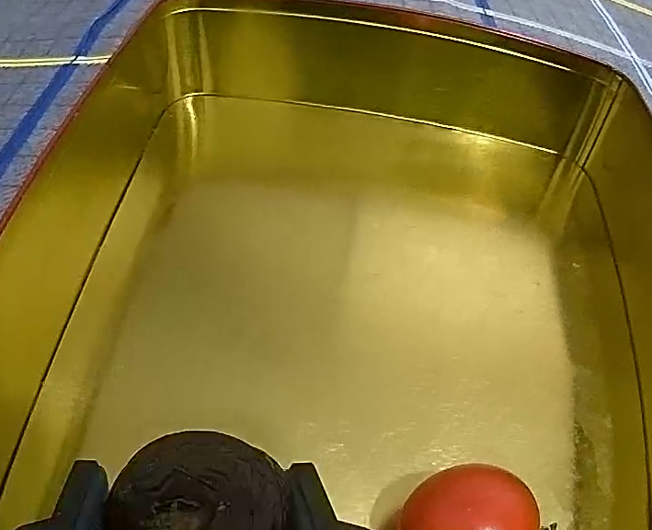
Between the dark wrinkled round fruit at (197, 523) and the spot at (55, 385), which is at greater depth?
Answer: the spot at (55, 385)
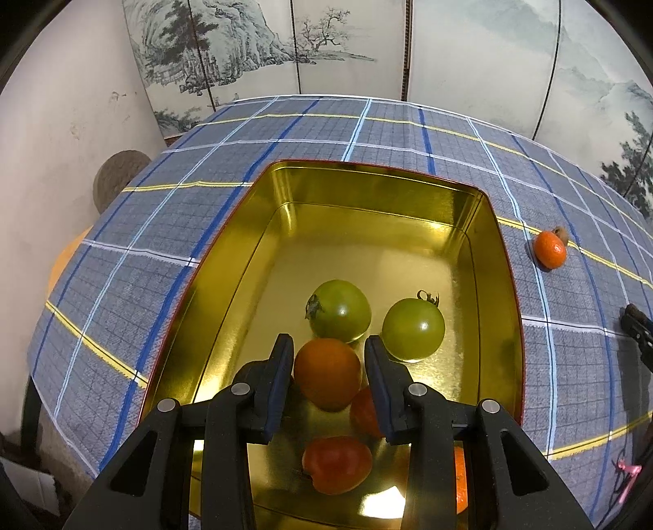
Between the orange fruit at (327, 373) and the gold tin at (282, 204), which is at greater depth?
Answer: the gold tin
